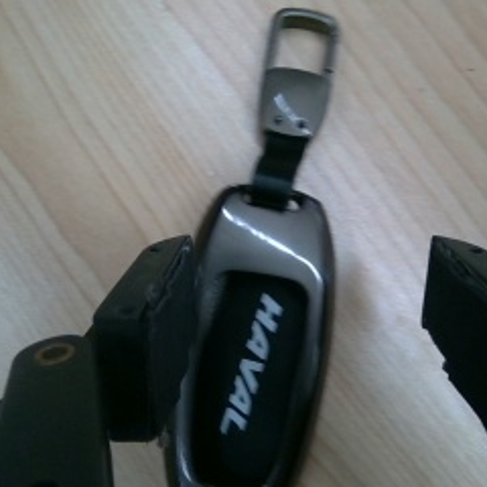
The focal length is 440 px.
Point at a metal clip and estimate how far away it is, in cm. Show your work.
Position in the image: (297, 88)
Endpoints: (264, 67), (330, 77)
Size in pixels = √((330 - 264)² + (77 - 67)²) = 67 px
Actual size ≈ 2.0 cm
Distance = focal length × actual size / size in pixels = 440 × 2.0 / 67 = 13.1 cm
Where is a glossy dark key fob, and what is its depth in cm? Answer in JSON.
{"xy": [240, 431], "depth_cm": 10.6}
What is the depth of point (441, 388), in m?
0.13
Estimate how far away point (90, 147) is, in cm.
13.1
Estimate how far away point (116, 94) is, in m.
0.13
